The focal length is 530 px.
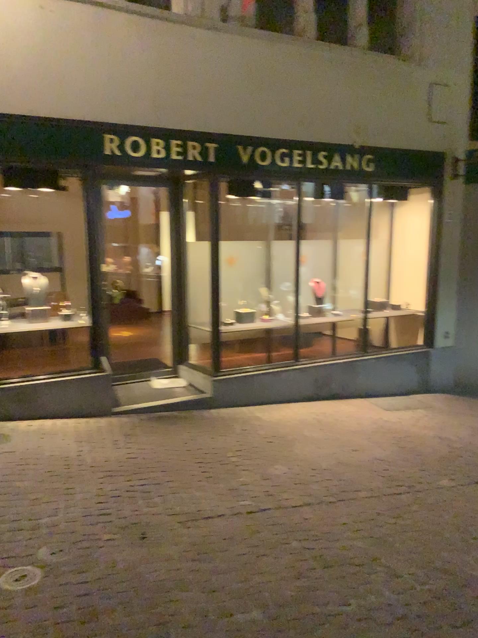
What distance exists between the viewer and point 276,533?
3.31 meters

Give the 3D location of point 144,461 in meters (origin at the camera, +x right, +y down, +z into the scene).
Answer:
(-0.76, 1.21, 4.30)

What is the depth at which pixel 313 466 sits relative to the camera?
448 centimetres

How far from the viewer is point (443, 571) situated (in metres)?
3.02

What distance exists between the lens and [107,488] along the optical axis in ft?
12.3

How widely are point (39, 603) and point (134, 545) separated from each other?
663 mm

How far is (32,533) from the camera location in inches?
122

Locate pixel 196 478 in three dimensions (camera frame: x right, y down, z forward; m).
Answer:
(-0.32, 1.28, 4.07)

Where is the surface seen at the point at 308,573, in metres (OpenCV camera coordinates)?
(0.39, 1.42, 2.88)

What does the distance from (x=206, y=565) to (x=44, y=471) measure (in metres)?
1.65

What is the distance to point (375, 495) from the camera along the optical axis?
13.0ft

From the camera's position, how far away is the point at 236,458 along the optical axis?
14.9 feet

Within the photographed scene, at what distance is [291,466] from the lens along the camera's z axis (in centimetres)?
445

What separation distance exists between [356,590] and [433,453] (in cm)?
249

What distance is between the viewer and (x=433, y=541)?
3359 mm
